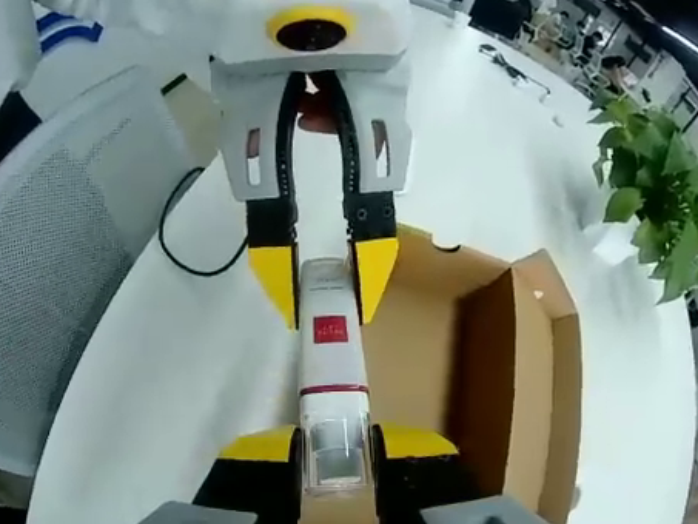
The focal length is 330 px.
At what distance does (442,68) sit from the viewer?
0.72m

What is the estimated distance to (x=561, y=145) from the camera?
685mm

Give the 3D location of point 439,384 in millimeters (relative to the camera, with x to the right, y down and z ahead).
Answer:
(94, 123, 304)

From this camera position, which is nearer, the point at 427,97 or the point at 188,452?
the point at 188,452

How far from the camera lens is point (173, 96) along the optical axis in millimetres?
1660

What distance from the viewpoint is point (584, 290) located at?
435 mm

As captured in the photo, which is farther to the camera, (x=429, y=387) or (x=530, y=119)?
(x=530, y=119)

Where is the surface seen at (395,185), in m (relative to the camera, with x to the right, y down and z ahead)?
(0.021, -0.035, 0.145)

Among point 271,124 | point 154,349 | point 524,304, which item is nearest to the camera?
point 271,124

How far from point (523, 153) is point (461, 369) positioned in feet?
1.66

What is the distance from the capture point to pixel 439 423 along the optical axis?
28.3cm

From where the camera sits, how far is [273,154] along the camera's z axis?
0.14m

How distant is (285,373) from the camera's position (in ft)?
0.92

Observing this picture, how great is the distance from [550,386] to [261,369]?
328 millimetres

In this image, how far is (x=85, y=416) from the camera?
0.21m

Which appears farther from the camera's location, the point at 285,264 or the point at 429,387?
the point at 429,387

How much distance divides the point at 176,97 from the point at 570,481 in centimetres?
233.6

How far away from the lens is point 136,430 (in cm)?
21.8

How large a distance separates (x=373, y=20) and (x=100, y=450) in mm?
363

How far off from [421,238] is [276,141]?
177 millimetres

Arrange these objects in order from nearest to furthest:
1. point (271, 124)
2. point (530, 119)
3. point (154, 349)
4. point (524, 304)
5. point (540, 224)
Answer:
1. point (271, 124)
2. point (154, 349)
3. point (524, 304)
4. point (540, 224)
5. point (530, 119)

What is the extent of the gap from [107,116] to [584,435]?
700mm

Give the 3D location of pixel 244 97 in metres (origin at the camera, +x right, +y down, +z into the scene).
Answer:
(-0.046, -0.075, 0.127)
